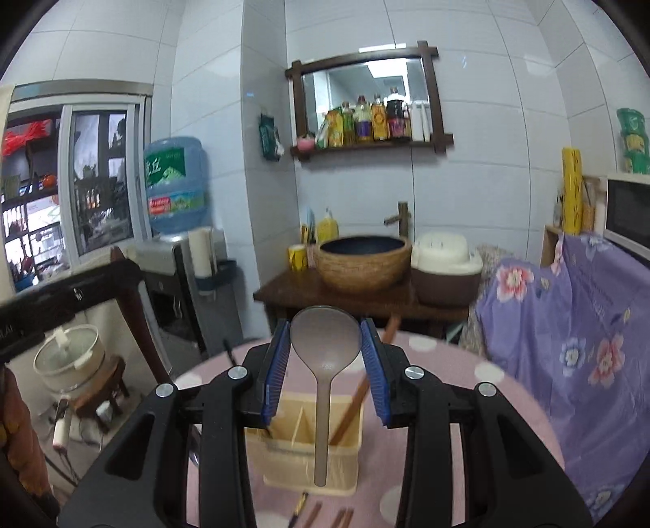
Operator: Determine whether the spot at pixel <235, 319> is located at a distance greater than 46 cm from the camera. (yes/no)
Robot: yes
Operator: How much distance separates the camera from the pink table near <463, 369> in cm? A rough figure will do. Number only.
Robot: 44
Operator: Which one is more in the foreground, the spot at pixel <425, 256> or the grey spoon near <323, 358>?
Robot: grey spoon near <323, 358>
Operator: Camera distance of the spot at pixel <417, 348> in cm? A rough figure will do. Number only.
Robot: 55
